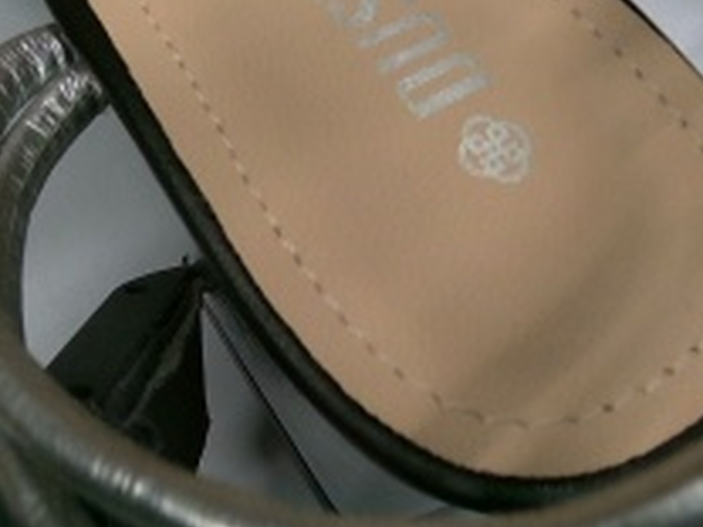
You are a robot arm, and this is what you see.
From this vantage point, how far off is the spot at (52,55)?
A. 9 cm
B. 19 cm
=> A. 9 cm
From this vantage point, how far off is the spot at (518,356)?
A. 7 cm
B. 15 cm
=> A. 7 cm
From this vantage point, how far off is the spot at (288,140)?
A. 8 cm
B. 4 cm
=> A. 8 cm
From this vantage point, how far off is the spot at (485,265)?
A. 8 cm
B. 5 cm
C. 13 cm
D. 21 cm
=> A. 8 cm
From this vantage point, how far off is the spot at (363,99)?
A. 17 cm
B. 4 cm
C. 8 cm
=> C. 8 cm
From this vantage point, how far off is the spot at (153,285)?
A. 9 cm
B. 16 cm
=> A. 9 cm
